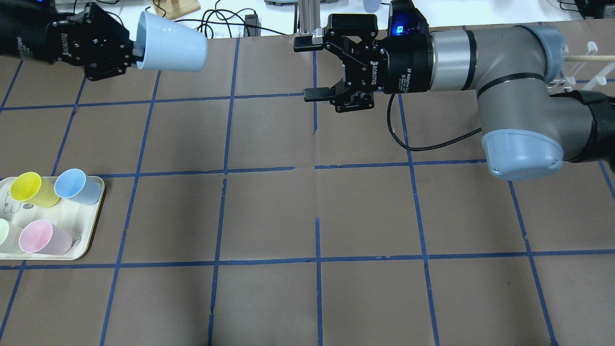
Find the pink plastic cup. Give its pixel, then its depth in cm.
(37, 236), 80.1 cm
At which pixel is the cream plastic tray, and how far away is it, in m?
(76, 211), 0.866 m
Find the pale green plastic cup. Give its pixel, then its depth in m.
(11, 244), 0.775 m
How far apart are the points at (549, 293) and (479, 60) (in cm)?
60.1
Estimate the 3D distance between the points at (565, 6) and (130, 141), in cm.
149.3
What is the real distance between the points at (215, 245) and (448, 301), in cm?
54.7
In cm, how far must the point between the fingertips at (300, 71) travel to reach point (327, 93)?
5.6
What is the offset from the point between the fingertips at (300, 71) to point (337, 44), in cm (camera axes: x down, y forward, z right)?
-1.7, -5.4, 4.7
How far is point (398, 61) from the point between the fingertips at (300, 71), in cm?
13.3
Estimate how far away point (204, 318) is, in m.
0.746
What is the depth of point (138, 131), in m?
0.958
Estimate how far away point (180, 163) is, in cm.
90.9
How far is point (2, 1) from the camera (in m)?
0.382
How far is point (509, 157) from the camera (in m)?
0.369
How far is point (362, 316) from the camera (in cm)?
72.8
